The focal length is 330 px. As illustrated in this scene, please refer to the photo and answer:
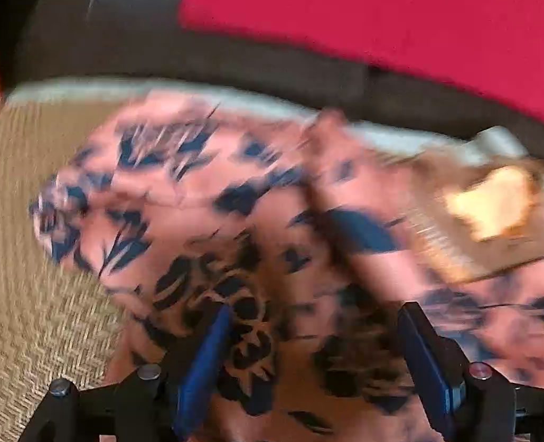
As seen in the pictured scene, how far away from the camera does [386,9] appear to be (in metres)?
0.26

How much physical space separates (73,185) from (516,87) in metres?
0.43

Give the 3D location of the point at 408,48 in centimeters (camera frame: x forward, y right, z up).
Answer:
(27.3, 13.3, 17.6)

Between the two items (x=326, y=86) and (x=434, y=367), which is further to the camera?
(x=326, y=86)

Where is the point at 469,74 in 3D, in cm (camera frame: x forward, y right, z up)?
(27.4, 20.5, 16.0)

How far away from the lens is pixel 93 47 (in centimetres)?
28.7

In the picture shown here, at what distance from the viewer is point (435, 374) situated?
7.2 cm

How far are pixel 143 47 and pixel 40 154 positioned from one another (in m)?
0.15

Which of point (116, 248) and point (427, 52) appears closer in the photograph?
point (116, 248)

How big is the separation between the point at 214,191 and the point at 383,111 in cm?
22.7

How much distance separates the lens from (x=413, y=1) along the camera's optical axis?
0.821ft

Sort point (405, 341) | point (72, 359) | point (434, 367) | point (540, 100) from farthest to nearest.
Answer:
point (540, 100) → point (72, 359) → point (405, 341) → point (434, 367)

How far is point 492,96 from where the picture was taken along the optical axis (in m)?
0.28

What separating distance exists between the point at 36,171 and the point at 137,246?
16.6cm

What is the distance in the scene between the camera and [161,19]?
10.84 inches

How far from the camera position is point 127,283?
0.15m

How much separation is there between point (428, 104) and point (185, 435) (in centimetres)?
34.7

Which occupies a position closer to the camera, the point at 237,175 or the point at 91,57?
the point at 237,175

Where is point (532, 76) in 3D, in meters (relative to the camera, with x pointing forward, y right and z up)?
(0.257, 0.294, 0.172)

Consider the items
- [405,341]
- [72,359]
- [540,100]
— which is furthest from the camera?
[540,100]

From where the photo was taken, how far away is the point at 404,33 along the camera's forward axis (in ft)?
0.87

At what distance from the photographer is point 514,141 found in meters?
0.29

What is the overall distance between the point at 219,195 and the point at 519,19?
0.38m
